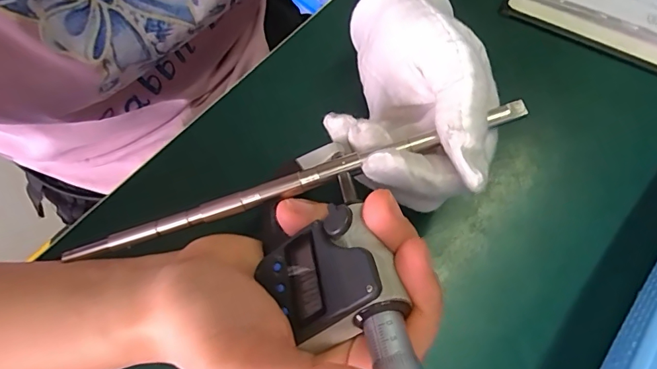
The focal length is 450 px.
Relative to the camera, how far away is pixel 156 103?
341mm

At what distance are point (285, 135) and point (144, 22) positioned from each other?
10.3cm

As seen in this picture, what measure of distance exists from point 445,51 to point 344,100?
104mm

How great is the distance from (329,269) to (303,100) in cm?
14.8

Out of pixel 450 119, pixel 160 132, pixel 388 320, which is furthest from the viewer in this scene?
pixel 160 132

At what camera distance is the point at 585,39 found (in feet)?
0.93

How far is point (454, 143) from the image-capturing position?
17.6cm

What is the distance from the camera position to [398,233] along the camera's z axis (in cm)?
16.5

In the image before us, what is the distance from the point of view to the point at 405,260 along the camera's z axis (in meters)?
0.15

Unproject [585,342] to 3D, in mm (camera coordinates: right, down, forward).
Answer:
(129, 79, 227)

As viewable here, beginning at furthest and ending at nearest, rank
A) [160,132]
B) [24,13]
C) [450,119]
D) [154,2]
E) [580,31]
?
[160,132], [580,31], [154,2], [24,13], [450,119]

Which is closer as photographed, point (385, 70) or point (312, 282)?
point (312, 282)

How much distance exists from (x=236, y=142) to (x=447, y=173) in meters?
0.14

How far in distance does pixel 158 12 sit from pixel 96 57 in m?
0.04

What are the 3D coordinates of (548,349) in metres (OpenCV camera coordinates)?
(0.111, 0.083, 0.227)

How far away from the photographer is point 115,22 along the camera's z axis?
0.24 metres

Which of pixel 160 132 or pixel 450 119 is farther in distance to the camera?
pixel 160 132

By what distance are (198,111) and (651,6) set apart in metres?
0.34

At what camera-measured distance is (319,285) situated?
162 mm

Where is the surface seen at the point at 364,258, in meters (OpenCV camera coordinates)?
(0.012, 0.025, 0.152)

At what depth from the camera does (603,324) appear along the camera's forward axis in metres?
0.23

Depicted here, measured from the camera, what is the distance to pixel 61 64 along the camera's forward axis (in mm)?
236

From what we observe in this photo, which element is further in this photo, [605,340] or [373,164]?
[605,340]
